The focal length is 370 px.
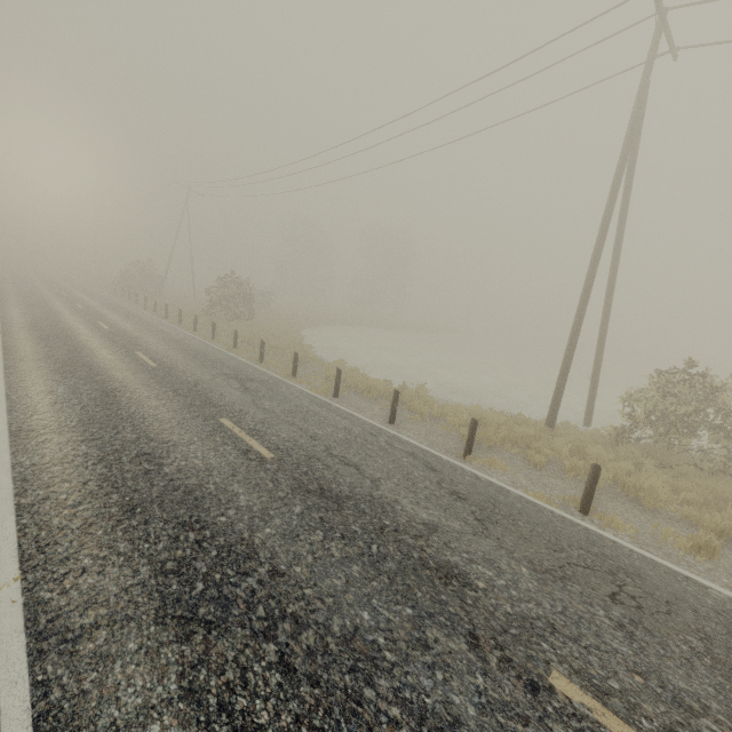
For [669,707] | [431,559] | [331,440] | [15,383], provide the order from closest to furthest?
[669,707] < [431,559] < [331,440] < [15,383]

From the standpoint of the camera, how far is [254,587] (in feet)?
13.3

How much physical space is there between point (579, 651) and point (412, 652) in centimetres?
181

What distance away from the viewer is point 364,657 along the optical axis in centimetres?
344

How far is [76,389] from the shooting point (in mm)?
9172

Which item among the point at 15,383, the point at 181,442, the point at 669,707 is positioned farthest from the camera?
the point at 15,383

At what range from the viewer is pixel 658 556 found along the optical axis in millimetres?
6094

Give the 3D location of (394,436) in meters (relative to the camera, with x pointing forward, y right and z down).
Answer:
(9.30, 0.71, 1.79)

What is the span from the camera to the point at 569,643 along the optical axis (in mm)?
3896

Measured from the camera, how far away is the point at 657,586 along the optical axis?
5090mm

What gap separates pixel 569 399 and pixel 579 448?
426 inches

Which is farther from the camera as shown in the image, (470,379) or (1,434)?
(470,379)

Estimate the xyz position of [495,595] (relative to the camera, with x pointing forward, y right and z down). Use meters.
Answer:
(4.41, 1.56, 2.76)

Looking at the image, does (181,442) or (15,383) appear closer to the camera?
(181,442)

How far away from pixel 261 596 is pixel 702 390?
40.5 ft

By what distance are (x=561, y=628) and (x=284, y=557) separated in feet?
10.7

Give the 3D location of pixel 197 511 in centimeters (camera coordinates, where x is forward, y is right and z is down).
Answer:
(518, -239, 206)

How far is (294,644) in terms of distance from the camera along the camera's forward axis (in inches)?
137

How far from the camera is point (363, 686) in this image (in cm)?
319

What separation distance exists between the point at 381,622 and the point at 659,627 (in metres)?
3.36

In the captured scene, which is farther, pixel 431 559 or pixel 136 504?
pixel 136 504

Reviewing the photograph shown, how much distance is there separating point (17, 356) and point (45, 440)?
7077 mm
